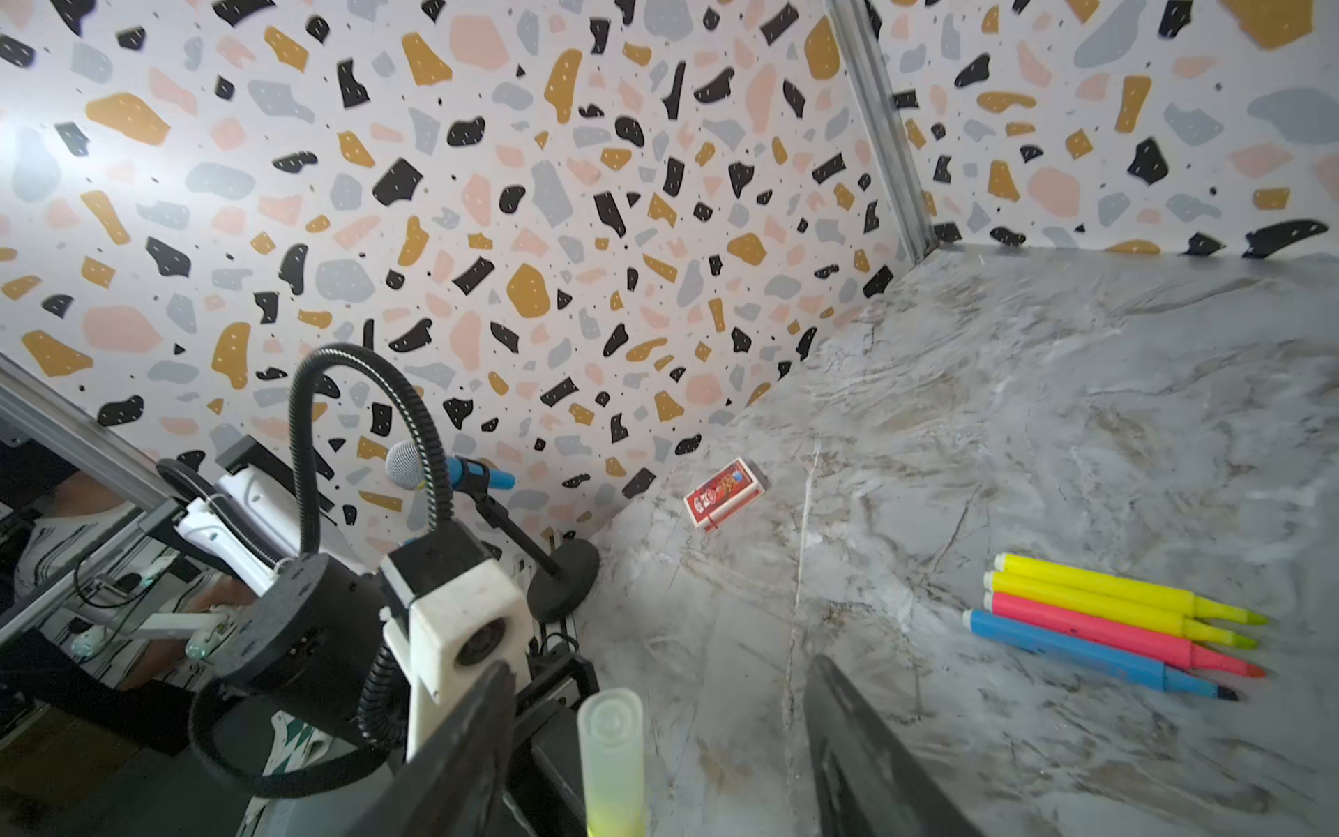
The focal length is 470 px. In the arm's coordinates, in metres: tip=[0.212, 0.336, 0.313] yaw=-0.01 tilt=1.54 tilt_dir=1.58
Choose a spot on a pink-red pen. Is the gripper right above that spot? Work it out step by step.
Pink-red pen: at (1178, 652)
Spot straight below the gripper: below the image
Offset right in the image ≈ 0.176 m
Offset up in the image ≈ 0.109 m
Image right, in the arm's axes = (cos(yaw), sin(yaw)) = (cos(-0.01), sin(-0.01)) = (1.000, -0.010)
Image up, in the arm's axes = (-sin(yaw), cos(yaw)) = (0.010, 1.000)
Move = offset right × image right + offset up × image up = 0.176 × (1.000, -0.010) + 0.109 × (0.010, 1.000) = (0.177, 0.107) m
Target = tip + move = (0.212, 0.336) + (0.177, 0.107) = (0.389, 0.443) m
Distance to move = √(0.177² + 0.107²) = 0.207 m
Lined up (within 0.02 m)? 0.207 ≥ 0.02, so no
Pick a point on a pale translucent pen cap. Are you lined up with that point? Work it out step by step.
Pale translucent pen cap: at (611, 722)
Spot straight below the gripper: below the image
Offset right in the image ≈ -0.022 m
Offset up in the image ≈ 0.008 m
Image right, in the arm's axes = (cos(yaw), sin(yaw)) = (cos(-0.01), sin(-0.01)) = (1.000, -0.010)
Image up, in the arm's axes = (-sin(yaw), cos(yaw)) = (0.010, 1.000)
Move = offset right × image right + offset up × image up = -0.022 × (1.000, -0.010) + 0.008 × (0.010, 1.000) = (-0.022, 0.008) m
Target = tip + move = (0.212, 0.336) + (-0.022, 0.008) = (0.190, 0.344) m
Distance to move = √((-0.022)² + 0.008²) = 0.023 m
Lined up (within 0.02 m)? 0.023 ≥ 0.02, so no
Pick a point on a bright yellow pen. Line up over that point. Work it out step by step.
Bright yellow pen: at (1151, 594)
Spot straight below the gripper: below the image
Offset right in the image ≈ 0.188 m
Offset up in the image ≈ 0.139 m
Image right, in the arm's axes = (cos(yaw), sin(yaw)) = (cos(-0.01), sin(-0.01)) = (1.000, -0.010)
Image up, in the arm's axes = (-sin(yaw), cos(yaw)) = (0.010, 1.000)
Move = offset right × image right + offset up × image up = 0.188 × (1.000, -0.010) + 0.139 × (0.010, 1.000) = (0.189, 0.137) m
Target = tip + move = (0.212, 0.336) + (0.189, 0.137) = (0.401, 0.473) m
Distance to move = √(0.189² + 0.137²) = 0.233 m
Lined up to begin with (within 0.02 m)? 0.233 ≥ 0.02, so no
